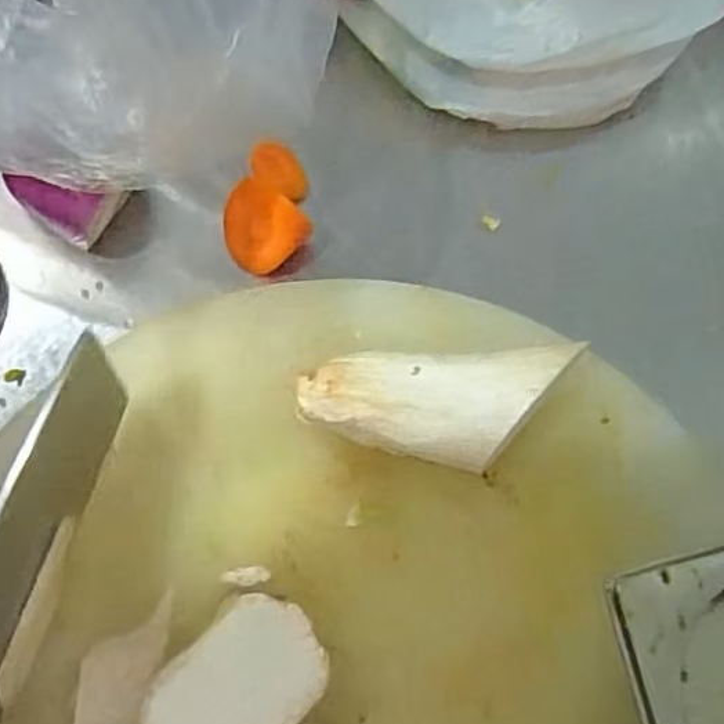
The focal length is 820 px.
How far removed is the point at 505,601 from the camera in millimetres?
369

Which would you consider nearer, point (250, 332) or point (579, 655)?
point (579, 655)

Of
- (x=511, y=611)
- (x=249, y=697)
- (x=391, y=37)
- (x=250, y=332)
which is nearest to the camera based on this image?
(x=249, y=697)

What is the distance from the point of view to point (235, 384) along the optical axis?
402mm

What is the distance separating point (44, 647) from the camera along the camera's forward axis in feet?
1.159

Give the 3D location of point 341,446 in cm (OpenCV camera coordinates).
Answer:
(-1.0, 4.1, 39.4)

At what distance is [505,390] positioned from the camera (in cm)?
36.1

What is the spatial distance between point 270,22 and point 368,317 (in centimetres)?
14.7

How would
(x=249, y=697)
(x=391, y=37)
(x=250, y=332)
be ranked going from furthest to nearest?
(x=391, y=37)
(x=250, y=332)
(x=249, y=697)

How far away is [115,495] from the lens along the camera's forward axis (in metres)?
0.381

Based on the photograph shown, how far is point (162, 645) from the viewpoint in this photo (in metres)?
0.356

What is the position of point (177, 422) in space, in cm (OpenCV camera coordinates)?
(-8.9, 2.9, 39.5)

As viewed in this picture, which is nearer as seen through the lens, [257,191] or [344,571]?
[344,571]

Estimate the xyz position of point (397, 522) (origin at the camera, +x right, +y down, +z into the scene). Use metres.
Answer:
(0.016, 0.075, 0.382)

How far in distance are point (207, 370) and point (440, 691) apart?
184 mm

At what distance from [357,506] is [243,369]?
0.287ft

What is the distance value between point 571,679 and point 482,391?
0.427ft

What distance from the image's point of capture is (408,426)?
35.6 cm

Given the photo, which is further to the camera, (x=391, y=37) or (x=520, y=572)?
(x=391, y=37)

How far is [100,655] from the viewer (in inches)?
13.87

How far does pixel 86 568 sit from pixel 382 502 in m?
0.137

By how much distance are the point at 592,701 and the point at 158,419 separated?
0.234m

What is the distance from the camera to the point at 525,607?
0.367 meters
